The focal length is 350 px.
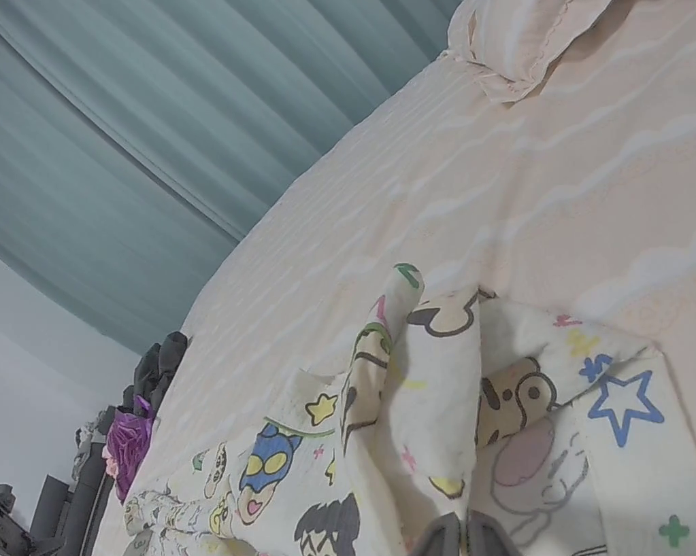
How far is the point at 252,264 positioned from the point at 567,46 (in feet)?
2.549

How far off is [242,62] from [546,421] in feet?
5.615

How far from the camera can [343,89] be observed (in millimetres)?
1431

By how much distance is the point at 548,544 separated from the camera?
0.237 feet

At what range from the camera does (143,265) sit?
2.099m

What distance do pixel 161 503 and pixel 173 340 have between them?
638 mm

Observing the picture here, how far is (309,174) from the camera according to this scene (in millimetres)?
1218

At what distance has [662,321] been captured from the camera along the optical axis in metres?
0.087

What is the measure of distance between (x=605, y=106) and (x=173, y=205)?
2.006 meters

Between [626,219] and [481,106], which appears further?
[481,106]

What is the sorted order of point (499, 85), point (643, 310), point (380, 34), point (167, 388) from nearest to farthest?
1. point (643, 310)
2. point (499, 85)
3. point (167, 388)
4. point (380, 34)

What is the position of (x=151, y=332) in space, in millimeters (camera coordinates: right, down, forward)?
(-1420, 341, 2458)

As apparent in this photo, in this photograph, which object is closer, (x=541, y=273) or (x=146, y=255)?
(x=541, y=273)

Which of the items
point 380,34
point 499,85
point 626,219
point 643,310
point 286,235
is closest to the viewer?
point 643,310

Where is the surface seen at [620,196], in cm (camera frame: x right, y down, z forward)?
(12.7, -4.5, 13.5)

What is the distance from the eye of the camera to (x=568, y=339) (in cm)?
9.8

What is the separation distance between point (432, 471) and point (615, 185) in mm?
163

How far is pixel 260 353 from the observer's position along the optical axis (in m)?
0.386

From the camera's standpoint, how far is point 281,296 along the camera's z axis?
46.8 cm

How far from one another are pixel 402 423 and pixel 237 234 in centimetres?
195.5

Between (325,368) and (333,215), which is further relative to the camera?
(333,215)

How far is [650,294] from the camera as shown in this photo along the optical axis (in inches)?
3.79

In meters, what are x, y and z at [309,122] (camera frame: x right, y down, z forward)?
(-0.186, -0.671, 1.535)
